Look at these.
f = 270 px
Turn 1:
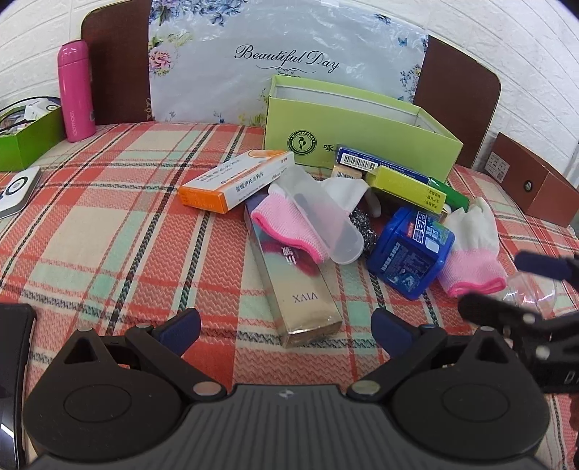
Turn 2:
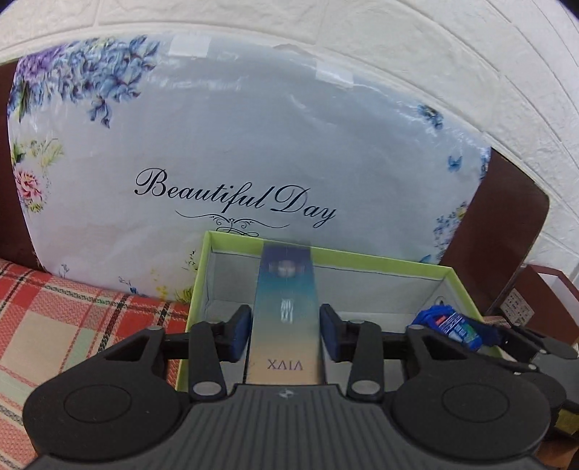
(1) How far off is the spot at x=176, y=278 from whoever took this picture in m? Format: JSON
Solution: {"value_m": 0.258}
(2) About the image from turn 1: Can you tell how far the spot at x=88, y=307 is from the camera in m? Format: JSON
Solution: {"value_m": 0.160}
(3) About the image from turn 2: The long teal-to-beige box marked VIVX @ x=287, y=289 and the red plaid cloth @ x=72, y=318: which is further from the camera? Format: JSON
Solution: {"value": "red plaid cloth"}
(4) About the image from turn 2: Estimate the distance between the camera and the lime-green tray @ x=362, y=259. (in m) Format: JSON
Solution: {"value_m": 0.253}
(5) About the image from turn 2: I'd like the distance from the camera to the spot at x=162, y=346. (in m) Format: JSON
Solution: {"value_m": 0.084}
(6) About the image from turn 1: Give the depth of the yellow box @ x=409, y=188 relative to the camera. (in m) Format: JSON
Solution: {"value_m": 0.204}
